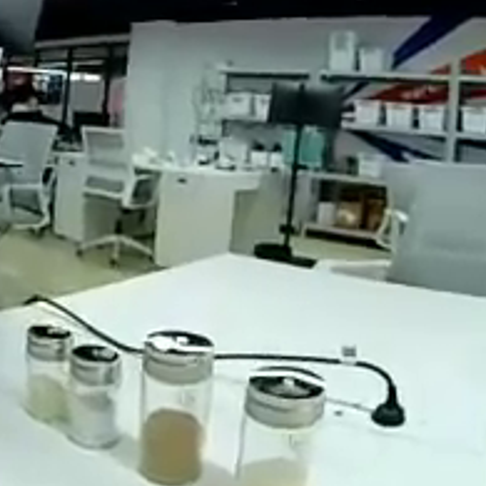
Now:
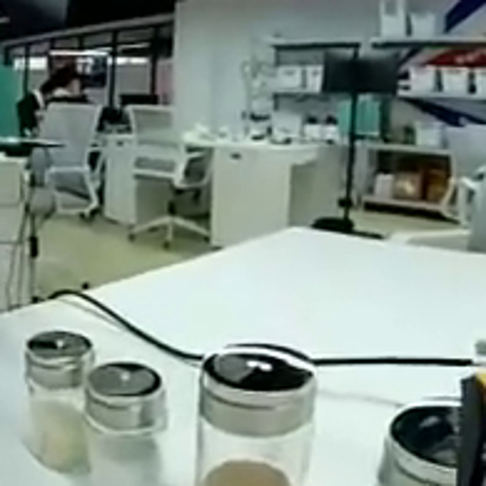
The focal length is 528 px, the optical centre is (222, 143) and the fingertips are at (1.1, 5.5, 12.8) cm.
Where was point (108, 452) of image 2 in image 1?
[83, 403]
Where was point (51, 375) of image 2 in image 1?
[44, 351]
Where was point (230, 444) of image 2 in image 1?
[162, 396]
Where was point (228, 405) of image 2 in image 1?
[163, 368]
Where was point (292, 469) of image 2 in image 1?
[200, 413]
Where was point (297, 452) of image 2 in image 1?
[203, 401]
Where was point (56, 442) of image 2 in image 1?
[44, 400]
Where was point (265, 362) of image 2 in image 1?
[189, 343]
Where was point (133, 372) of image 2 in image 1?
[99, 350]
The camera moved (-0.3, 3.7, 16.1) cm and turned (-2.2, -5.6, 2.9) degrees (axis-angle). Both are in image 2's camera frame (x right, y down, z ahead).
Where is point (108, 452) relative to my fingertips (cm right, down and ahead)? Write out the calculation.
Match in image 1: (83, 403)
Lens distortion: large, but it has little effect on this depth
Corrected for the turn = (83, 403) rotated by (2.2, 5.6, -2.9) degrees = (151, 379)
Shift in y = 379 − 452 = -73 px
Pixels from centre = 379 − 143 = 236 px
Depth = (focal length × move down − pixels from centre × move ahead) ÷ shift = (528 × 3.7 − 236 × 16.1) ÷ (-73) = (1953.6 − 3799.6) ÷ (-73) = -1846 ÷ (-73) = 25.3 cm
Right of the camera ≈ -6.3 cm
Down from the camera ≈ 17.2 cm
Offset = (right, down, depth) − fingertips = (-6.3, 17.2, 25.3) − (1.1, 5.5, 12.8) = (-7.4, 11.7, 12.5) cm
Would closing now pinch that exact spot? no
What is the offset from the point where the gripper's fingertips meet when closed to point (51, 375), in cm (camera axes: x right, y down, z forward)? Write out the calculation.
Match in image 1: (44, 351)
Lens distortion: too large to triangulate
Depth ≈ 28.4 cm
Right of the camera ≈ -10.3 cm
Down from the camera ≈ 13.9 cm
Offset = (right, down, depth) − fingertips = (-10.3, 13.9, 28.4) − (1.1, 5.5, 12.8) = (-11.4, 8.4, 15.6) cm
Would closing now pinch that exact spot? no
